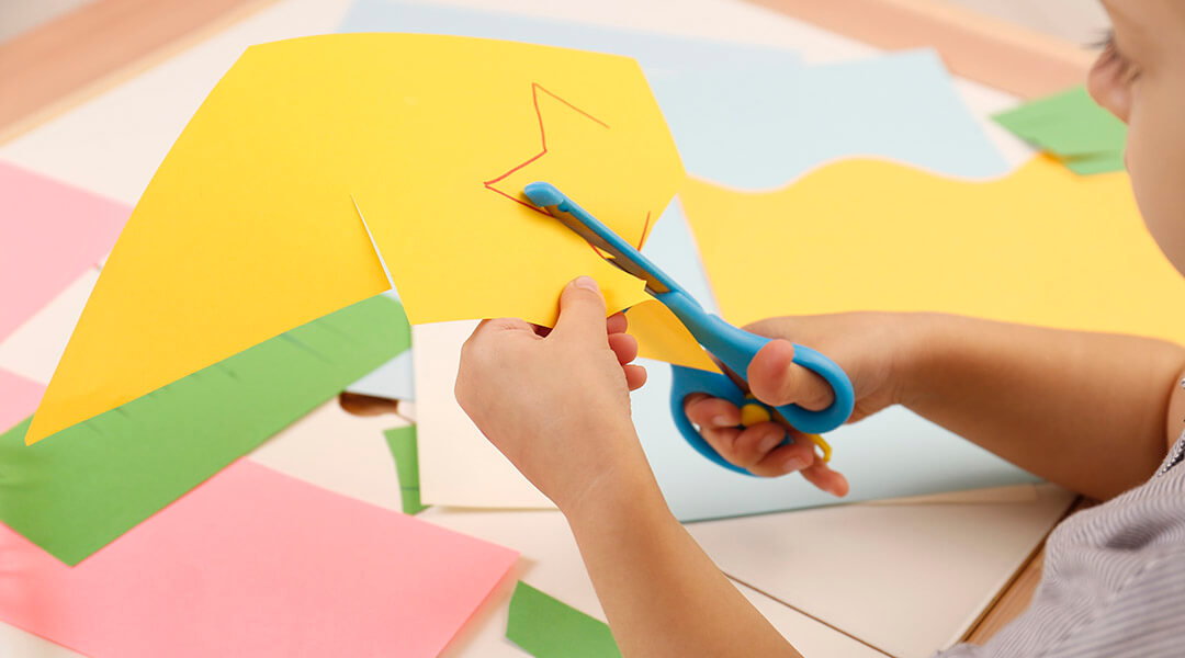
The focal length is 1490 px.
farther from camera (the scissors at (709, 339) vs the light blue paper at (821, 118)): the light blue paper
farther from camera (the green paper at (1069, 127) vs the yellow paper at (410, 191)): the green paper
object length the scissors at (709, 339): 154 mm
